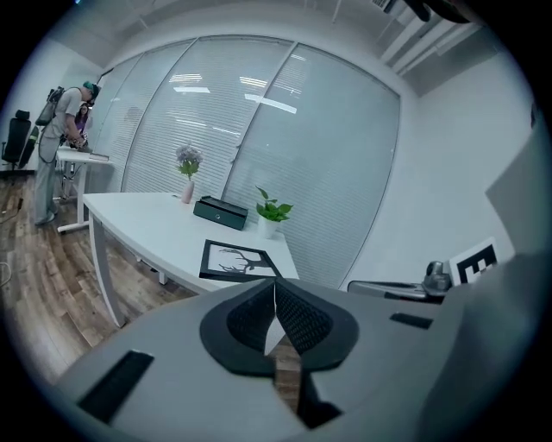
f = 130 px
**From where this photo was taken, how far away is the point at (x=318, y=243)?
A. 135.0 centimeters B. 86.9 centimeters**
B.

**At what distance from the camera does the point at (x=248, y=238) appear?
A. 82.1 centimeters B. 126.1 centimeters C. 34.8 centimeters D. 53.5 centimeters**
D.

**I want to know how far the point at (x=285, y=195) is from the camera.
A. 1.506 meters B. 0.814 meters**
B.

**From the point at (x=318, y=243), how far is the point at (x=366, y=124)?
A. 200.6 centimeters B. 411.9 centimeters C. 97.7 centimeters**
C.

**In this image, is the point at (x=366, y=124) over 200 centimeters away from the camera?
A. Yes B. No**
B.

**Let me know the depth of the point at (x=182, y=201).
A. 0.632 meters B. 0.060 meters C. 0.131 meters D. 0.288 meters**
A.

